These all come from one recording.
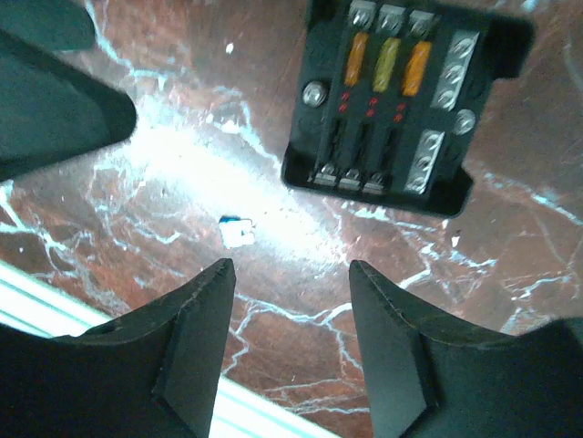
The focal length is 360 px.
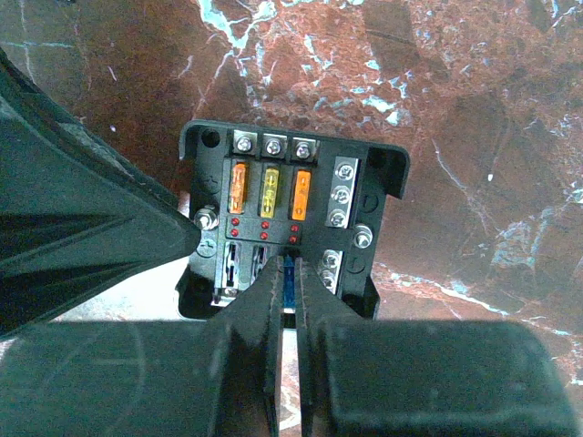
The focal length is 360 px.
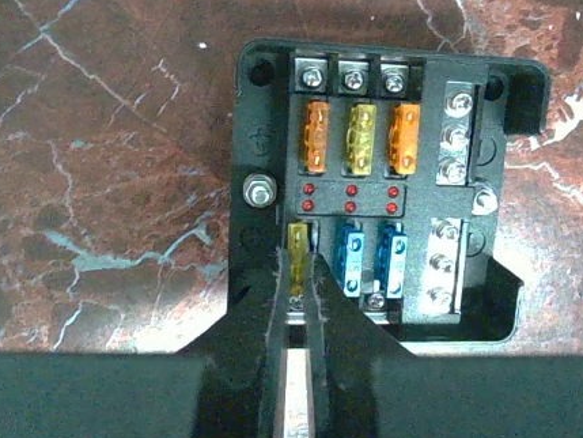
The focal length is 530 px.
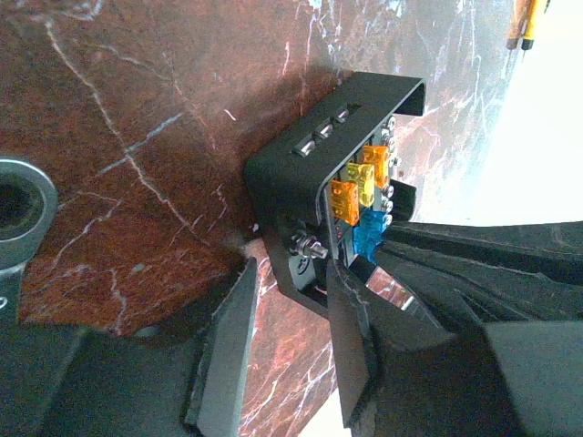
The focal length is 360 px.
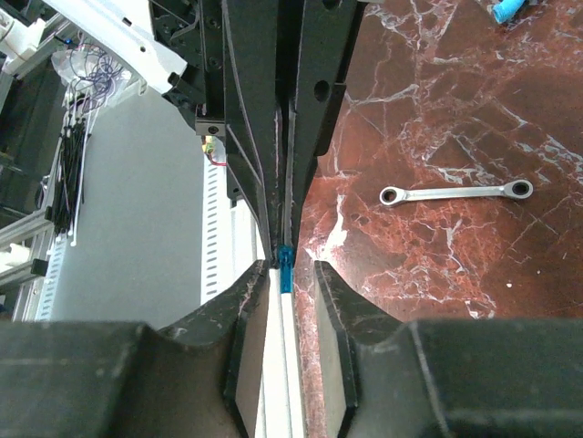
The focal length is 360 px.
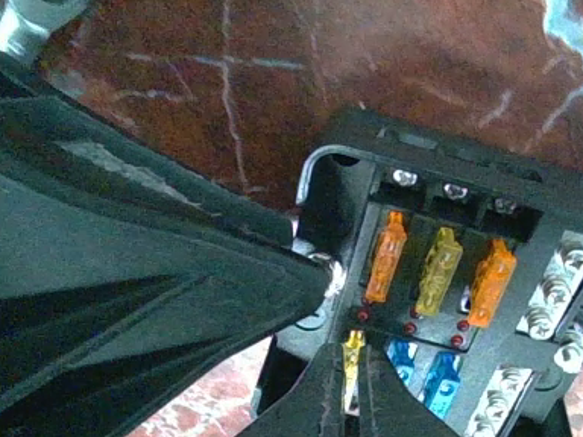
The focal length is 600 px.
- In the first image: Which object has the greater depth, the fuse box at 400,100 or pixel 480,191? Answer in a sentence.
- Of the two, the fuse box at 400,100 and pixel 480,191, the farther is pixel 480,191.
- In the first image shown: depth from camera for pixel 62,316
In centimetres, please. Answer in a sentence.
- As far as I can tell, pixel 62,316 is 26.3 centimetres from the camera.
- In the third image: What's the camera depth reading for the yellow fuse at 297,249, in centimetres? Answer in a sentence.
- The yellow fuse at 297,249 sits 15.1 centimetres from the camera.
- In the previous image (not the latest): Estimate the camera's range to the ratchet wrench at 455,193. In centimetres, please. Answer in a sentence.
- The z-distance from the camera to the ratchet wrench at 455,193 is 34.6 centimetres.
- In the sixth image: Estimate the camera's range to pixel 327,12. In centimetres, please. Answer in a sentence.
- In camera coordinates, pixel 327,12 has a depth of 14.3 centimetres.
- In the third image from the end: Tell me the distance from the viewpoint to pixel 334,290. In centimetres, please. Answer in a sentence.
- Pixel 334,290 lies at roughly 12.1 centimetres from the camera.
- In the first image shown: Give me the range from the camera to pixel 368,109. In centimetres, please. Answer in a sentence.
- Along the camera's viewing axis, pixel 368,109 is 15.7 centimetres out.
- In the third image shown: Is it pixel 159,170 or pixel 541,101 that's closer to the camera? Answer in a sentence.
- From the camera's viewpoint, the closer of pixel 159,170 and pixel 541,101 is pixel 541,101.
